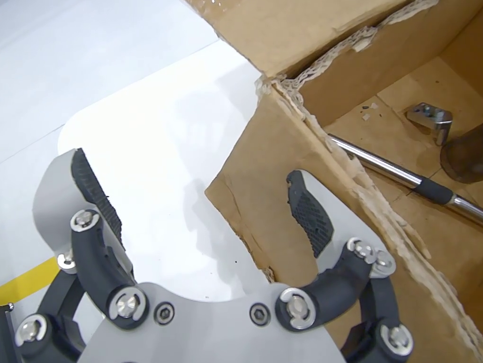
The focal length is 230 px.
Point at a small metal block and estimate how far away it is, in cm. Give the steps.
Location: (431, 119)
Edge pixels: (416, 104), (448, 132)
Apparent span = sqrt((448 - 416)**2 + (132 - 104)**2) = 43 px
Actual span ~ 4.5 cm
Distance = focal length * actual span / apparent span = 230 * 4.5 / 43 = 24.1 cm
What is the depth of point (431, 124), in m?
0.24
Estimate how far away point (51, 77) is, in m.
1.25
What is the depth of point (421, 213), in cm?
22.8
